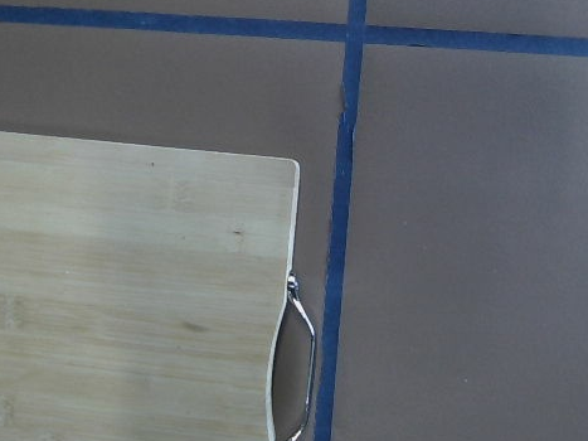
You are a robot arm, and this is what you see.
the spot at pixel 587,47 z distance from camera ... 32 centimeters
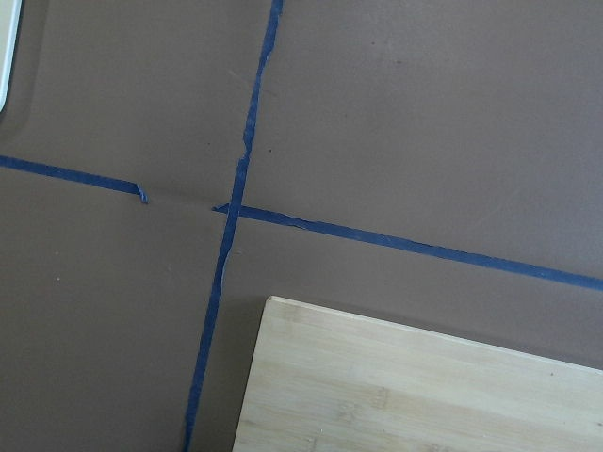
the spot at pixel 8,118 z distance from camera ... 39 centimeters
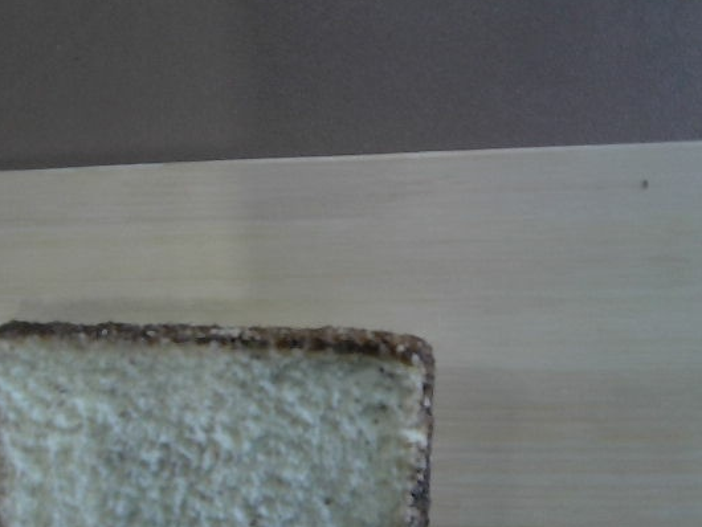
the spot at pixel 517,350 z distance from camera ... 15 centimeters
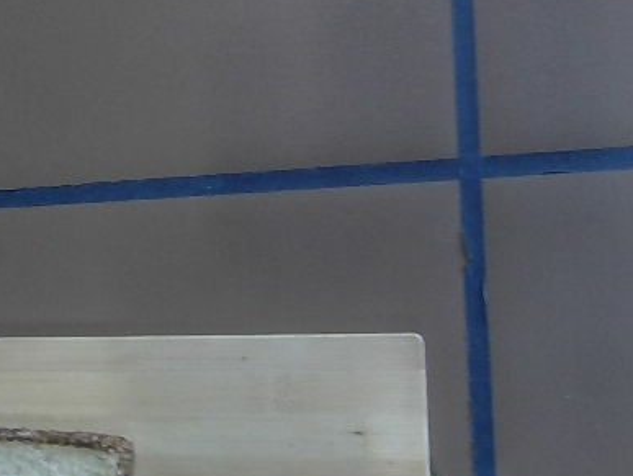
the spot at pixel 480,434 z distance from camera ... 34 centimeters
